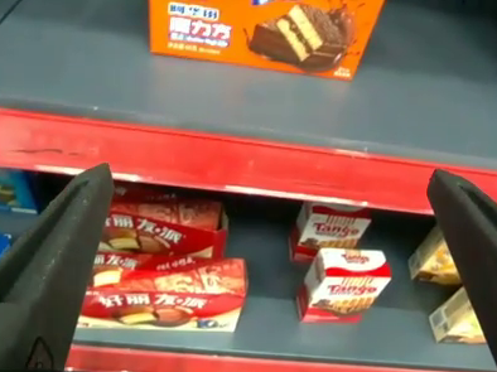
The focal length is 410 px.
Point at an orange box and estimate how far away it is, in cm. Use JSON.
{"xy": [271, 15], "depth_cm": 32.6}
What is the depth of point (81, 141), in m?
0.291
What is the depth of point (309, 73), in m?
0.362
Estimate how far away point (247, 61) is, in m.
0.354
